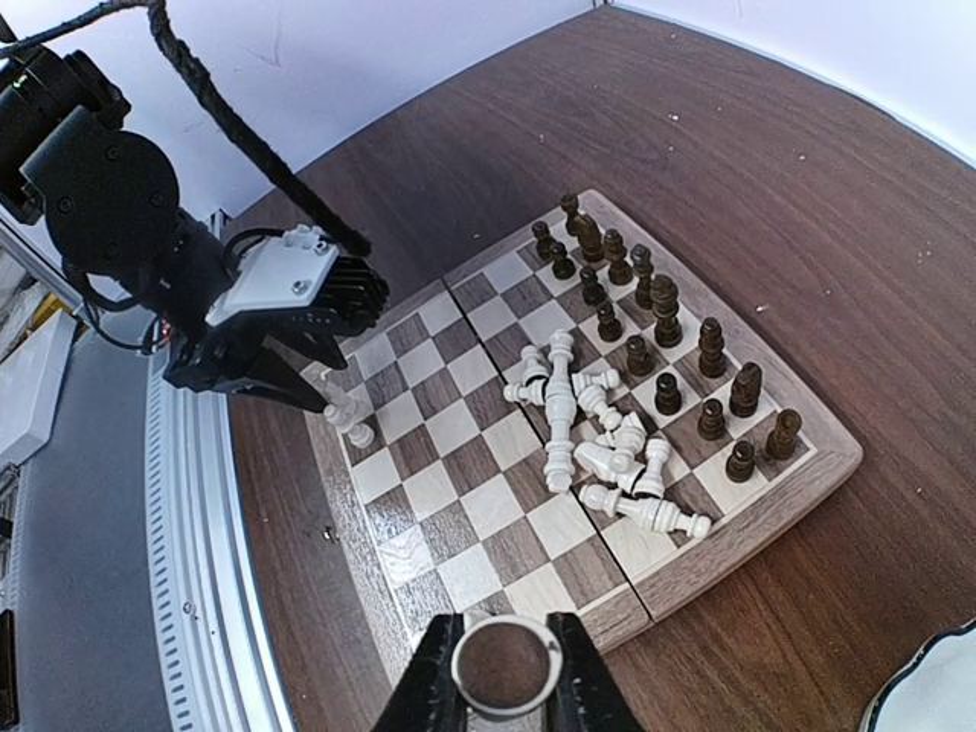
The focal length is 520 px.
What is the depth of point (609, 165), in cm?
44.9
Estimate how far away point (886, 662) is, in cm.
18.1
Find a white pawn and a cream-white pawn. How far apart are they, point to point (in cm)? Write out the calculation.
White pawn: at (590, 400), depth ≈ 28.5 cm
Cream-white pawn: at (656, 514), depth ≈ 23.7 cm
Offset across the image ≈ 5.9 cm
Depth offset = 28.5 - 23.7 = 4.8 cm
Distance = √(offset across the image² + depth offset²) = √(5.9² + 4.8²) = 7.6 cm
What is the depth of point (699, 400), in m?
0.275
